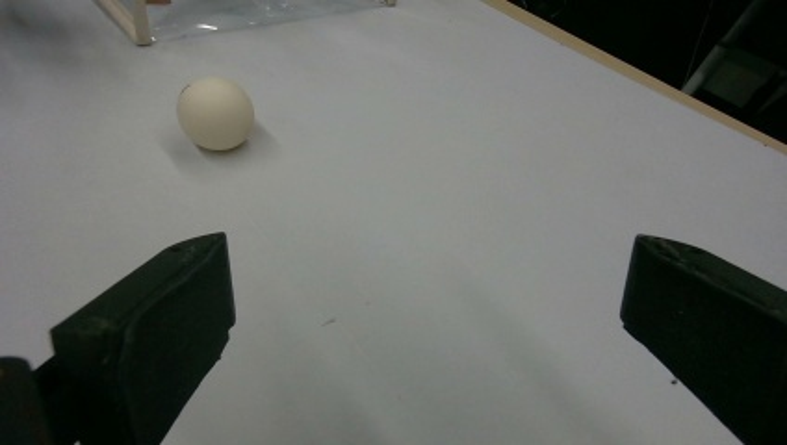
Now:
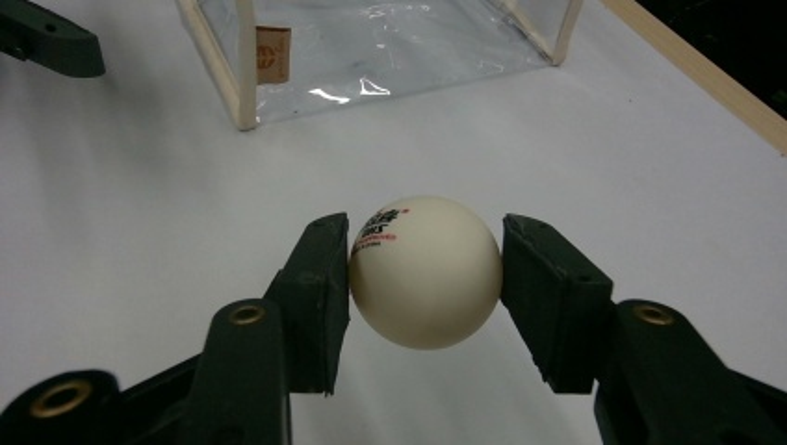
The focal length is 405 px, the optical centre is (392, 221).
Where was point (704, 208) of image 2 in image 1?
[503, 71]
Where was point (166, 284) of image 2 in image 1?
[86, 122]
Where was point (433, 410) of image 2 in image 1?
[299, 169]
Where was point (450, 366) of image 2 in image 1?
[311, 149]
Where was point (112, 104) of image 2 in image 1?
[24, 33]
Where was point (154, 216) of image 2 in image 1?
[72, 90]
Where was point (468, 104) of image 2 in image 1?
[323, 27]
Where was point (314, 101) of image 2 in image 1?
[198, 29]
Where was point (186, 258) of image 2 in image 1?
[102, 109]
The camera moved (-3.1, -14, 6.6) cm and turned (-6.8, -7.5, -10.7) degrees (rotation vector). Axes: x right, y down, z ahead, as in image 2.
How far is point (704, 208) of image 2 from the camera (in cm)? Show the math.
In image 1: (503, 71)
Lens distortion: small
Without the rotation = (503, 71) rotated by (6.8, 7.5, 10.7) degrees = (604, 36)
Disparity in y = 36 - 208 = -172 px
Pixels from centre = 36 - 221 = -185 px
Depth = (focal length · move down - pixels from centre · move ahead) / disparity = (405 · (-14) - (-185) · 6.6) / (-172) = (-5670 - (-1221)) / (-172) = -4449 / (-172) = 25.9 cm
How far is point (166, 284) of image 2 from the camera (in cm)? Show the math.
In image 1: (86, 122)
Lens distortion: small
Without the rotation = (86, 122) rotated by (6.8, 7.5, 10.7) degrees = (177, 31)
Disparity in y = 31 - 284 = -253 px
Pixels from centre = 31 - 221 = -190 px
Depth = (focal length · move down - pixels from centre · move ahead) / disparity = (405 · (-14) - (-190) · 6.6) / (-253) = (-5670 - (-1254)) / (-253) = -4416 / (-253) = 17.5 cm
